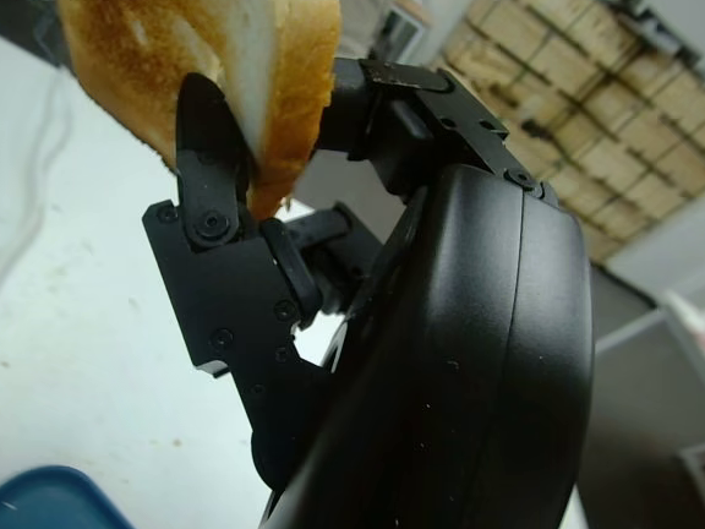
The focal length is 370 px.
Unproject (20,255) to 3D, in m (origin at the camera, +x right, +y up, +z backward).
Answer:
(-0.272, 0.007, -0.285)

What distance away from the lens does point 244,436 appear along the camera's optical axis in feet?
0.988

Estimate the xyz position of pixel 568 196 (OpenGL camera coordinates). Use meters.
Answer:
(1.760, 0.557, -3.082)

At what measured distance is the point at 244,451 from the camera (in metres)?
0.294

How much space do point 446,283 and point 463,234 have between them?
11 millimetres

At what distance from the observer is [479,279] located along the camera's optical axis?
0.064 metres

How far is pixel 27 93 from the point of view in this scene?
15.14 inches

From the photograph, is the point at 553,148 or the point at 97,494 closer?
the point at 97,494

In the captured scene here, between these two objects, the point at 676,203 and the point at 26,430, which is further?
the point at 676,203

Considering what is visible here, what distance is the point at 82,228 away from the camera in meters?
0.328

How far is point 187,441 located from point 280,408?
26.1 centimetres

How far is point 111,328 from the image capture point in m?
0.292

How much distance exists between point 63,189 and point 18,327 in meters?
0.151

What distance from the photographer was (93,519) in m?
0.216

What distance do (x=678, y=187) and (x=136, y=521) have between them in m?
3.710

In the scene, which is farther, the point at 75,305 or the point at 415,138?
the point at 75,305

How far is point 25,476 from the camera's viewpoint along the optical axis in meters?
0.207
